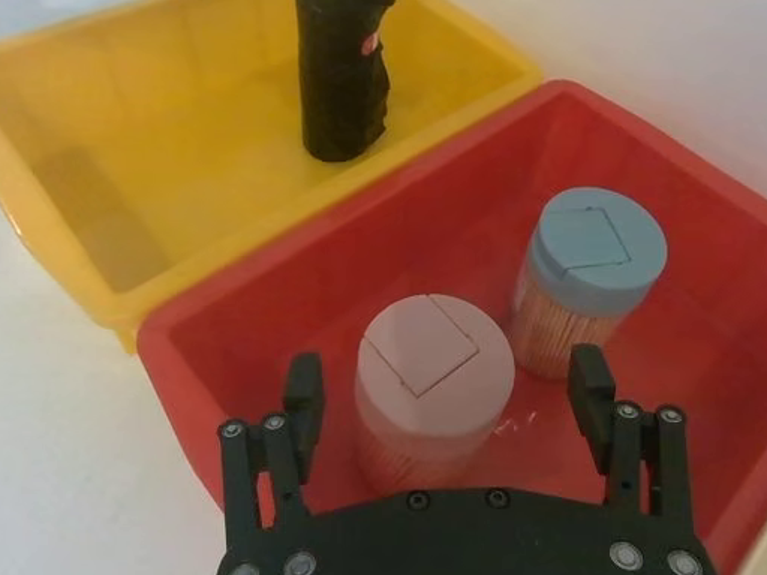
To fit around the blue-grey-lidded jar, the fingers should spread 4.4 cm.
